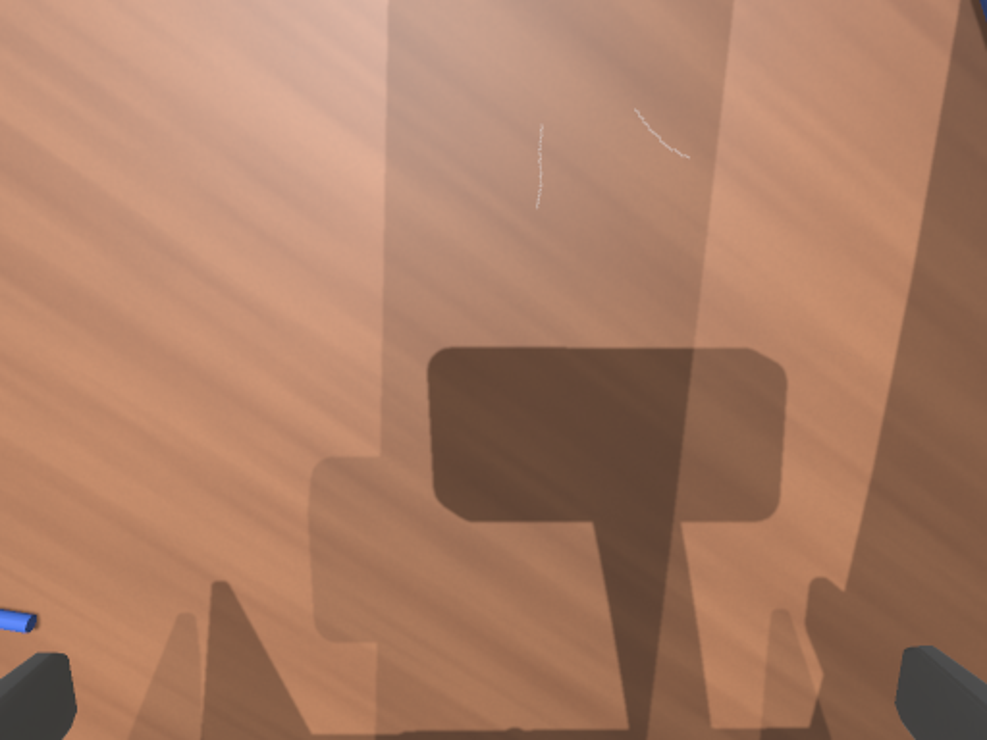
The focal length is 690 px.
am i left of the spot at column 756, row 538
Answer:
yes
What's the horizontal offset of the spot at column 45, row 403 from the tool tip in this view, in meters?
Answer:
My estimate is 0.074 meters to the left.
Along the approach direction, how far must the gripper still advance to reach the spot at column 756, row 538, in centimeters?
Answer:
3.8 centimeters from the fingertips.
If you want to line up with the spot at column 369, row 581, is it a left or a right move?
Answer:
My answer: left.
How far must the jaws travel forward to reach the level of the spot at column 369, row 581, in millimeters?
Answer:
Close to 37 millimeters.
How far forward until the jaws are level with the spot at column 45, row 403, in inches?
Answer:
Something like 1.5 inches.
